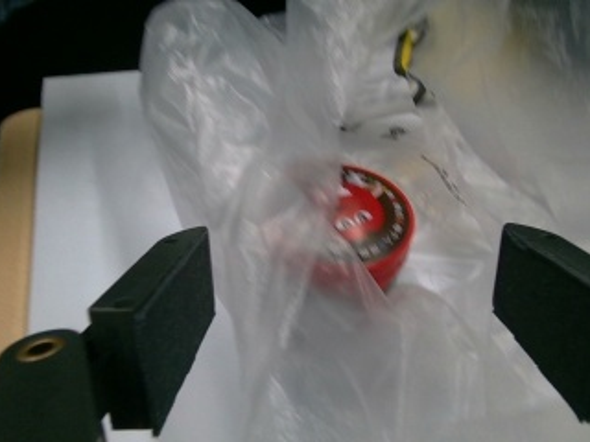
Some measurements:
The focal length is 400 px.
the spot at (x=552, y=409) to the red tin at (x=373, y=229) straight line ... 5.3 inches
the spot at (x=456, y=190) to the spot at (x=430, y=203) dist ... 0.9 inches
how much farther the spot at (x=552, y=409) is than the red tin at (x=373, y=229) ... 1.0 inches
